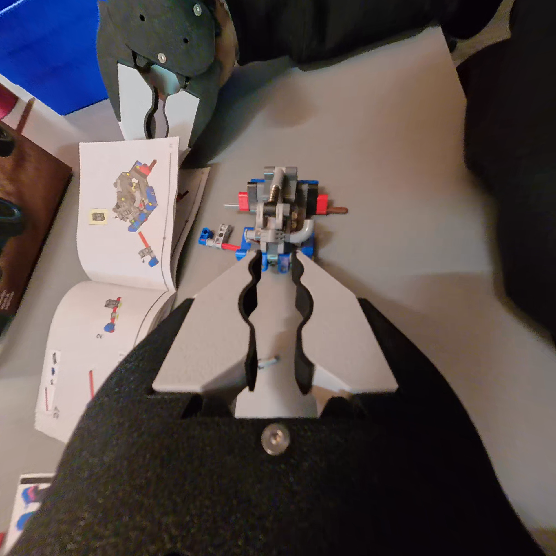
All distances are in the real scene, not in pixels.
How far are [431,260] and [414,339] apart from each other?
0.056m

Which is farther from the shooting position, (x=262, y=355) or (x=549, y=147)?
(x=262, y=355)

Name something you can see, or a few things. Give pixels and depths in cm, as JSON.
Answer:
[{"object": "grey table", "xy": [376, 150], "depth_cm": 19.7}, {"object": "partly built lego model", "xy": [278, 210], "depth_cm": 14.5}, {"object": "booklet", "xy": [126, 210], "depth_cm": 21.1}, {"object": "blue bin", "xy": [51, 54], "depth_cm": 27.7}, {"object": "small grey pin", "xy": [268, 362], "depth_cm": 16.6}]

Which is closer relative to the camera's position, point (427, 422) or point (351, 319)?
point (427, 422)

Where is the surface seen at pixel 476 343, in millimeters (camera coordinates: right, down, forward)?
(120, 39, 141)

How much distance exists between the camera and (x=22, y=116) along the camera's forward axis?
39.0cm

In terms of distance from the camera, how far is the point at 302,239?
155 millimetres

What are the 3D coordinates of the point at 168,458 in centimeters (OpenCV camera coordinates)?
(-2.2, 3.6, 4.7)

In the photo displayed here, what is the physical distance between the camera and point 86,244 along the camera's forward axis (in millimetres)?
222

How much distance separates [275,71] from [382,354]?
31.7 centimetres

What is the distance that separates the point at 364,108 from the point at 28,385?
1.333 feet

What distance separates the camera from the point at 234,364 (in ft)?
0.227

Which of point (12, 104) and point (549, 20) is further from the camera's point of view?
point (12, 104)

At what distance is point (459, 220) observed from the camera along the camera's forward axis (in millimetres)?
164

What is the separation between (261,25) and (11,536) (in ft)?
1.558

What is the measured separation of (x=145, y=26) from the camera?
0.569ft

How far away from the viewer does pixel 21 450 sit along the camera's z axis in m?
0.202

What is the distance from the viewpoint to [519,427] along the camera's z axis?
125 millimetres
